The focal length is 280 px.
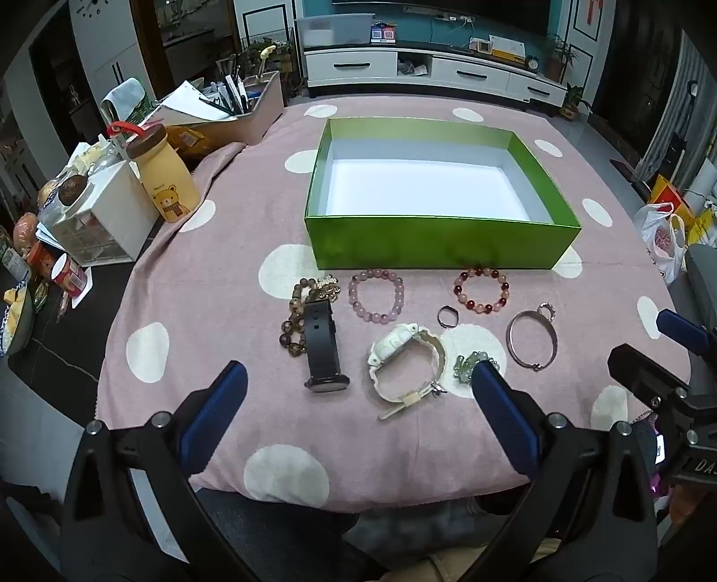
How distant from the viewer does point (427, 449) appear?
18.4 cm

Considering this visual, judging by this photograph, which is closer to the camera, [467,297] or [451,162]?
[467,297]

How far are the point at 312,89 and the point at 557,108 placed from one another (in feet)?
6.713

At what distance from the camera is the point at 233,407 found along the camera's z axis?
0.091m

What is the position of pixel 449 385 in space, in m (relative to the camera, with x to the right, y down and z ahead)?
(0.076, 0.086, 0.212)

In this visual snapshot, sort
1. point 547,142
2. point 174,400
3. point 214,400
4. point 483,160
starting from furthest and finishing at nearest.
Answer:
point 547,142 > point 483,160 > point 174,400 > point 214,400

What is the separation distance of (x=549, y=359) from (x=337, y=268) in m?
0.234

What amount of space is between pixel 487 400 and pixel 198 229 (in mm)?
368

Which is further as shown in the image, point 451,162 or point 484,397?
point 451,162

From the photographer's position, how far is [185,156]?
384 millimetres

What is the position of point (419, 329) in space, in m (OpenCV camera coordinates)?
(0.047, 0.035, 0.207)

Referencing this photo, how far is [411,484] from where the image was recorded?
16.9 centimetres

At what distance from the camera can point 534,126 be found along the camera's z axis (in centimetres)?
49.3

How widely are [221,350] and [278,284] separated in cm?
8.8

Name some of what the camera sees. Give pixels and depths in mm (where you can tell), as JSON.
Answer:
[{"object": "small dark ring", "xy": [446, 317]}, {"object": "metal bangle", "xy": [533, 340]}, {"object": "pen holder", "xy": [254, 115], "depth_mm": 391}, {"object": "black watch", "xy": [324, 346], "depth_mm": 186}, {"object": "open green box", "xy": [444, 240], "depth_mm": 235}, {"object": "brown bead bracelet", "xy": [294, 325]}]

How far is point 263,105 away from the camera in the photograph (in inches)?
16.22

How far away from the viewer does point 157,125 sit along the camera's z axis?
246 mm

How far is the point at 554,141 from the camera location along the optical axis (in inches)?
18.07
